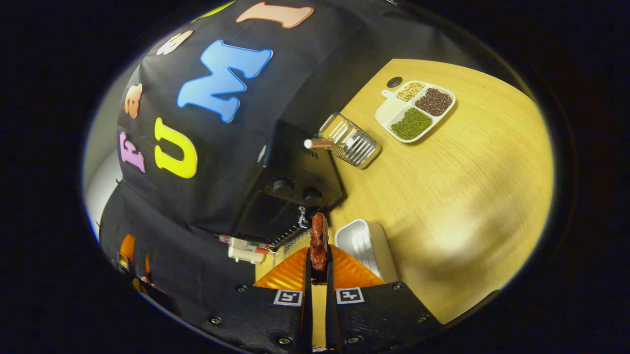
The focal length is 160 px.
How much distance lies between point (439,126) and the black electric oven near (291,197), point to point? Give it in m. Round it. Tell me briefly. -> 0.31 metres or so.
What's the depth to point (439,126)? Give it in m. Round it. Tell me briefly. -> Maybe 0.18 metres.
So how much further back is point (394,191) than point (431,197), then? Give it in m. Round it. Tell me briefly. -> Point (394,191) sits 0.06 metres further back.
